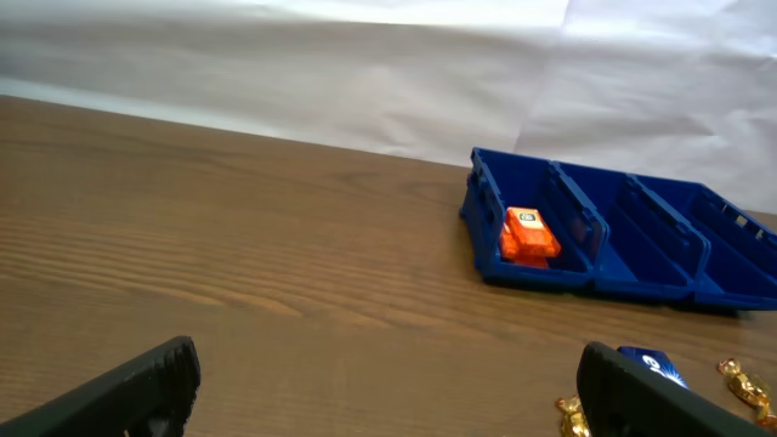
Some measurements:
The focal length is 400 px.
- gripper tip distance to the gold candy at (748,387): 381 mm.
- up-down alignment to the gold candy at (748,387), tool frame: 187 mm down.
